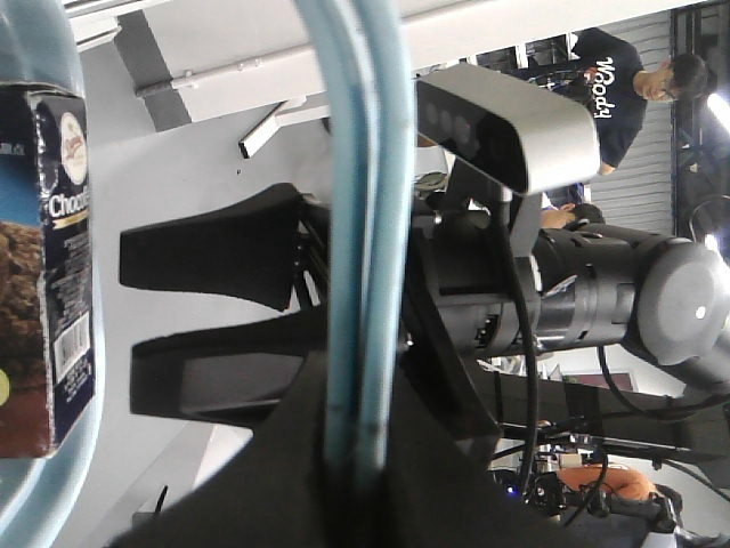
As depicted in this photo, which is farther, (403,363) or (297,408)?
(403,363)

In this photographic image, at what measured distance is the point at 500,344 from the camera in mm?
239

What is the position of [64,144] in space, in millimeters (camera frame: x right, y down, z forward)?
(-102, -38, 201)

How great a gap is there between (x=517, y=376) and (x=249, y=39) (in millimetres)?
1026

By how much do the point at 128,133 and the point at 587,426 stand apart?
120.5 cm

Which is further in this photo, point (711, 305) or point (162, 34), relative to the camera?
point (162, 34)

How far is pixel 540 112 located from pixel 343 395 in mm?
133

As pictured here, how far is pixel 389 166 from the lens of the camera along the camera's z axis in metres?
0.080

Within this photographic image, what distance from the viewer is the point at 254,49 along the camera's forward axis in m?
1.277

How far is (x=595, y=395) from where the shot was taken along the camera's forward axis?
1.647 ft

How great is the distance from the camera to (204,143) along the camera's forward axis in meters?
1.633

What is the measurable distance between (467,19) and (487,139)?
1.104 meters

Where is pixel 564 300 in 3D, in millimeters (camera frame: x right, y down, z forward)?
(96, 22, 254)

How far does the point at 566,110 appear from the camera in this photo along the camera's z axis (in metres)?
0.184

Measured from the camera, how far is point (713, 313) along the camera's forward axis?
0.292 m

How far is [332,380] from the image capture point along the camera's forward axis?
8.7 centimetres

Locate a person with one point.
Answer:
(622, 80)

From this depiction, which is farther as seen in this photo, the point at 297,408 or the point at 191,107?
the point at 191,107
